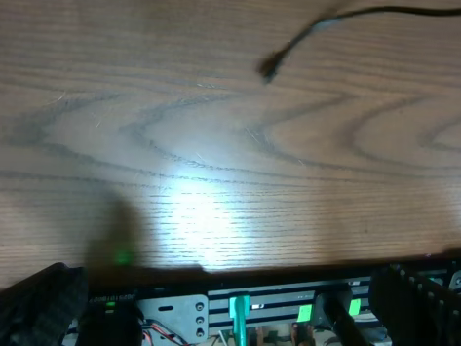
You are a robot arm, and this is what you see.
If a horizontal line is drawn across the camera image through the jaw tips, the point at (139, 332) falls below it.
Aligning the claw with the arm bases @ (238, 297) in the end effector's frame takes 9 millimeters to the right and 205 millimeters down.
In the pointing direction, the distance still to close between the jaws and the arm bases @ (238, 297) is 180 millimeters.
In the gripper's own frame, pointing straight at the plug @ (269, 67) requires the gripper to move up.
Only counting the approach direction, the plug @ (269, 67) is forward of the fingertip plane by 228 millimeters.
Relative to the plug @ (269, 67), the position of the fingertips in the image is lower.
